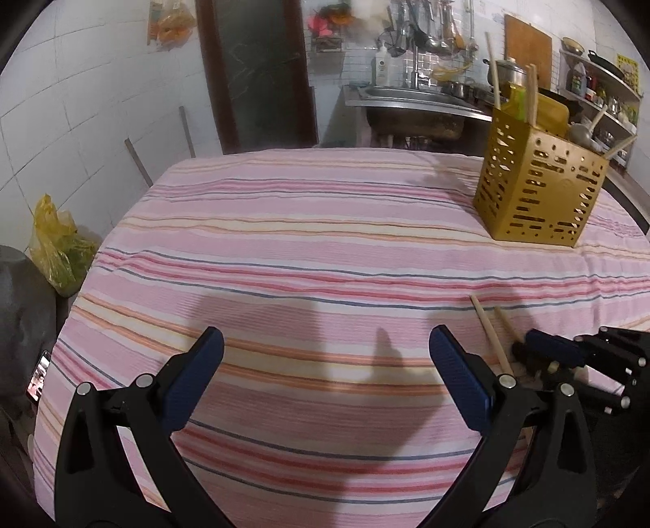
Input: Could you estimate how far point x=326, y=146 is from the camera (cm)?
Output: About 140.3 centimetres.
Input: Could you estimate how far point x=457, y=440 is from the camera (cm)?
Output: About 10.5 centimetres.
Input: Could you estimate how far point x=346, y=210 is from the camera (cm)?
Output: About 25.9 centimetres.
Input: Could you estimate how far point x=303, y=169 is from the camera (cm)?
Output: About 33.3 centimetres.
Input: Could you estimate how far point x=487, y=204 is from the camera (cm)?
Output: About 23.9 centimetres.
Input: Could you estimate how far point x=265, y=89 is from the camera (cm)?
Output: About 122.3 centimetres.
